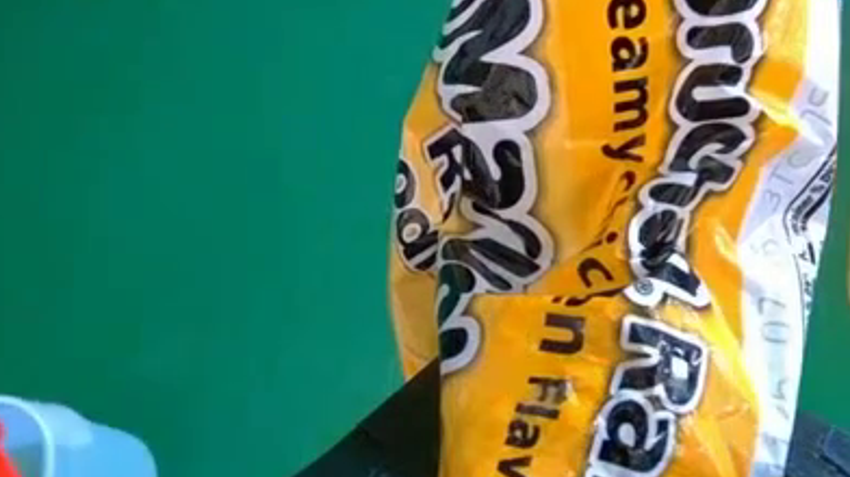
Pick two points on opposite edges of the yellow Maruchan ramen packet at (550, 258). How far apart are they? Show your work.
Real span ≈ 5.6 cm
Opposite edges: (393, 253), (814, 269)
Span in the image = √((814 − 393)² + (269 − 253)²) = 421 px
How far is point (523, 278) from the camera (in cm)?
7.6
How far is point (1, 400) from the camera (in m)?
0.203
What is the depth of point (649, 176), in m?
0.072
